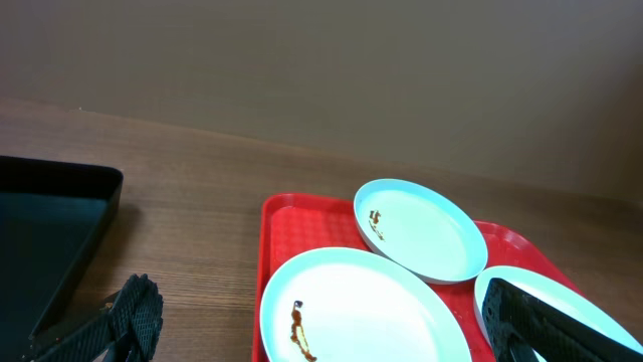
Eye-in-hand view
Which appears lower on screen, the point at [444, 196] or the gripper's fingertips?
the gripper's fingertips
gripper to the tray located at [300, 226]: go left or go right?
left
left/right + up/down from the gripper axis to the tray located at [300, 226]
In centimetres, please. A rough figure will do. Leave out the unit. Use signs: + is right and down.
[-3, 16]
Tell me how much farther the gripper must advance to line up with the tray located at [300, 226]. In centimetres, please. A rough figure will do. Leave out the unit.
27
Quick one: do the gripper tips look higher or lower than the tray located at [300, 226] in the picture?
lower
